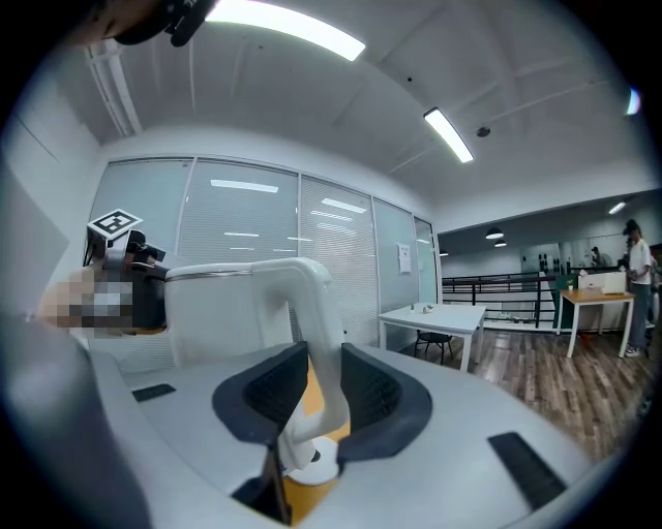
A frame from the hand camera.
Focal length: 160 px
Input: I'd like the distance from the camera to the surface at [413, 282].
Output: around 94.5 inches
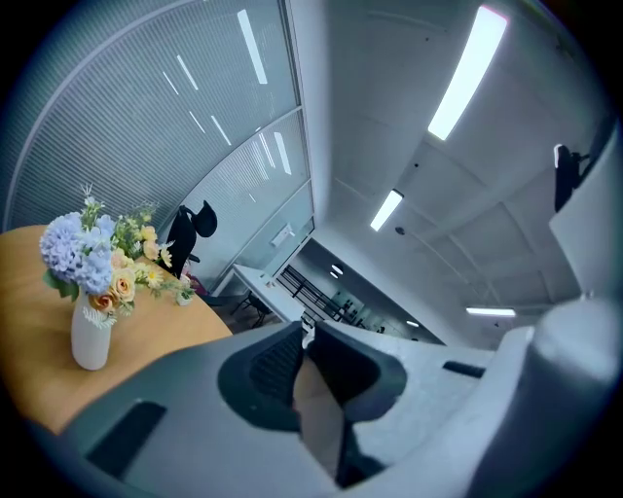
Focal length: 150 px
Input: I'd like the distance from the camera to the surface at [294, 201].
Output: around 86.7 inches
